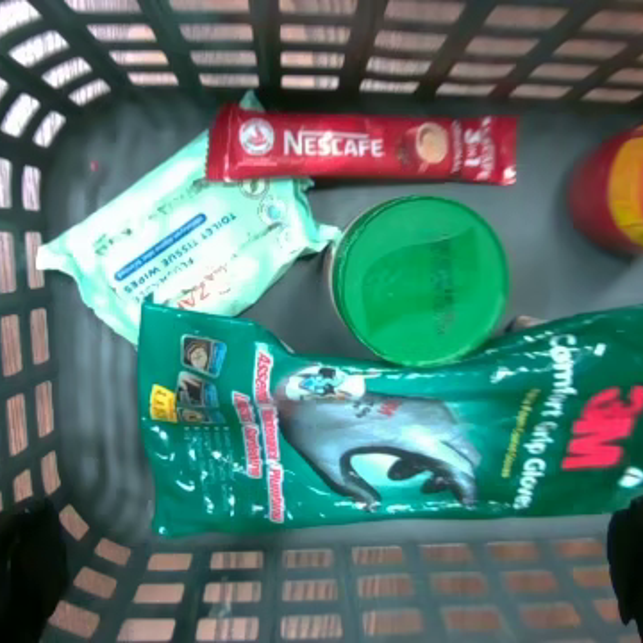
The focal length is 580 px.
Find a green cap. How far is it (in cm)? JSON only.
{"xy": [418, 259], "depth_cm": 21.6}
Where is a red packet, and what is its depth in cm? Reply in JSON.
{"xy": [267, 143], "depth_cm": 25.1}
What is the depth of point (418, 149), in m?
0.274
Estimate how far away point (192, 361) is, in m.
0.242
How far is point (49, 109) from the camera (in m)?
0.244
